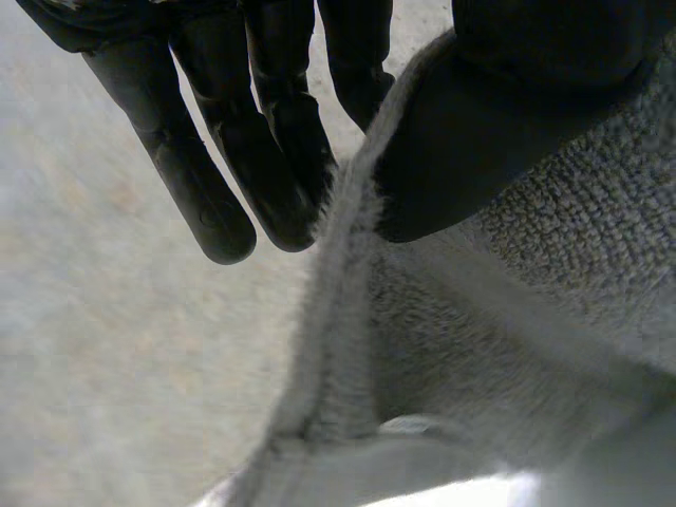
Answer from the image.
What's the depth of the point at (x=206, y=266) in this frame? I need it in centimeters. Just the number.
57.8

What's the straight distance from the point at (x=61, y=358) over to the point at (x=101, y=491)? I need it in centimeters. Just the number.
18.0

Measured from the camera, is the point at (x=101, y=491) farther than the point at (x=392, y=41)?
nope

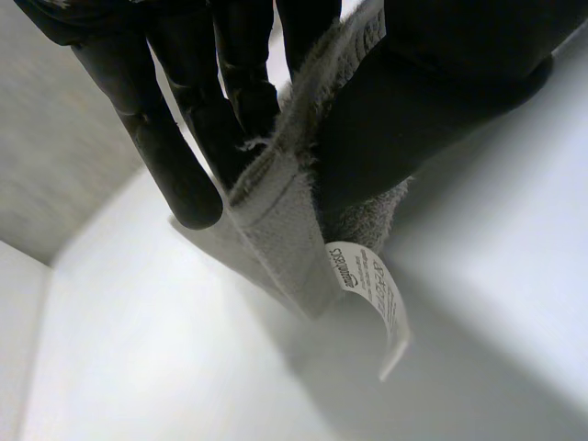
What's the depth of the point at (x=187, y=301) in this frame? I need it in centimeters. Just the number.
38.1

What's the straight distance from the point at (x=23, y=148) over to the point at (x=144, y=248)? I need it in centimeters. Just the number.
28.4

Measured from the camera, is the point at (x=23, y=148) farther than the point at (x=338, y=376)?
yep

